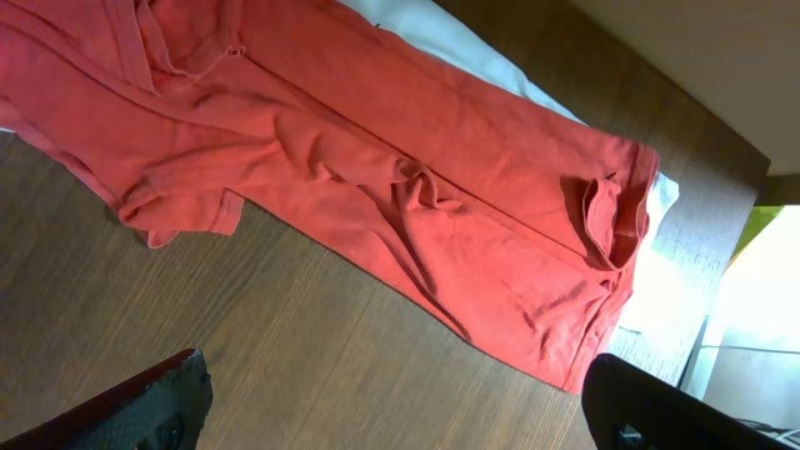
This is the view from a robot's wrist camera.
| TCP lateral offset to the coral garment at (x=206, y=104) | Left 12.9 centimetres |
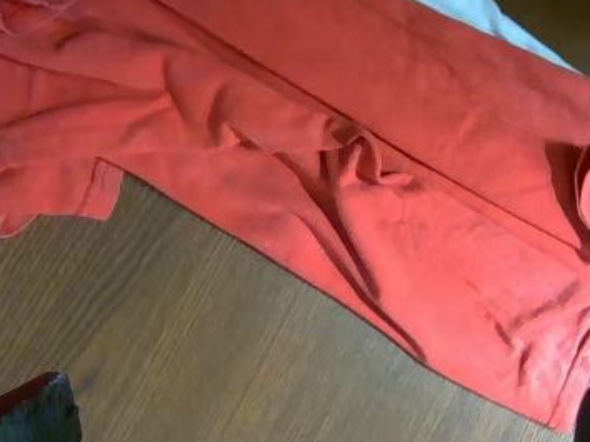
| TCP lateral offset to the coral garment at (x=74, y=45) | Left 12.9 centimetres |
